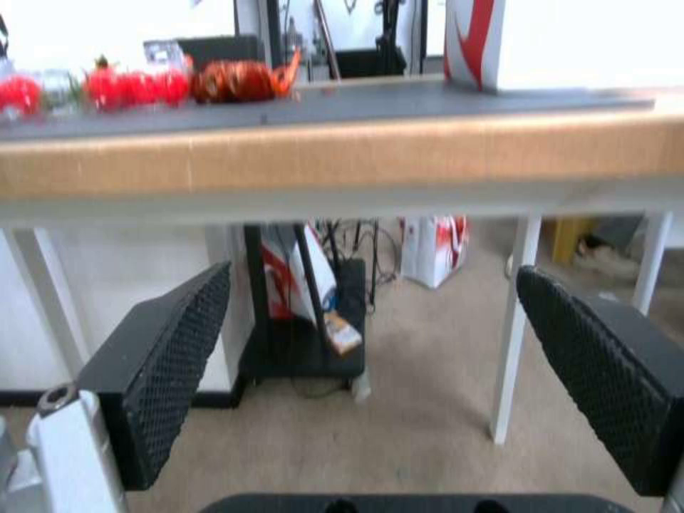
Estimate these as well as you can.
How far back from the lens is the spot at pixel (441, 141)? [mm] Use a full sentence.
In camera coordinates, the spot at pixel (441, 141) has a depth of 190 mm.
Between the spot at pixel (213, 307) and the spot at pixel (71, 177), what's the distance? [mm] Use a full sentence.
The spot at pixel (71, 177) lies at a distance from the spot at pixel (213, 307) of about 163 mm.
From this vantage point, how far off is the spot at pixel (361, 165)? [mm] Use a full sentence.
In this image, the depth of the spot at pixel (361, 165) is roughly 196 mm.
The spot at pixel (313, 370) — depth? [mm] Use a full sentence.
The spot at pixel (313, 370) lies at roughly 1136 mm from the camera.
